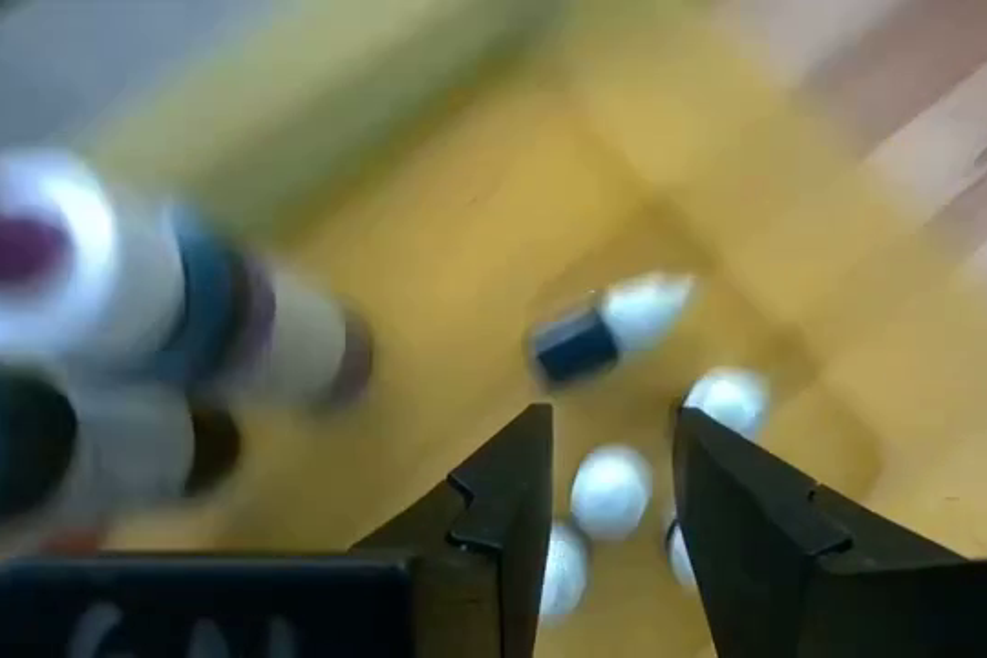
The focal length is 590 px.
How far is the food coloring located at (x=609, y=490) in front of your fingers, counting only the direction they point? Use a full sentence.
Along where the gripper points, the separation between its tips and the food coloring located at (x=609, y=490) is 3.9 centimeters.
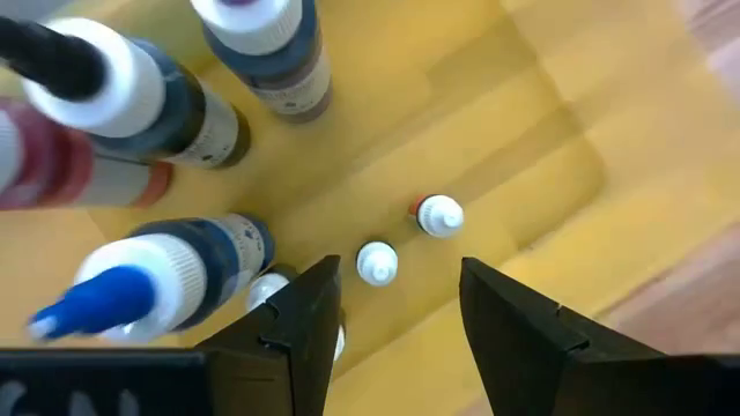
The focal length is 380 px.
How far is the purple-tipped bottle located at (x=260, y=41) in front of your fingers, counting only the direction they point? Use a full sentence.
Along where the gripper points, the separation between its tips and the purple-tipped bottle located at (x=260, y=41) is 1.3 centimeters.
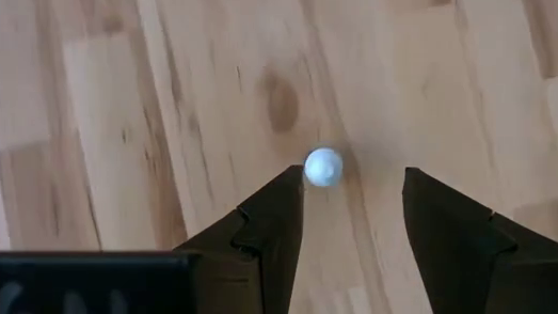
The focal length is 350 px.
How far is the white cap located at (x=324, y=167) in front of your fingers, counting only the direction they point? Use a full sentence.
Along where the gripper points, the separation between its tips and the white cap located at (x=324, y=167) is 3.5 centimeters.
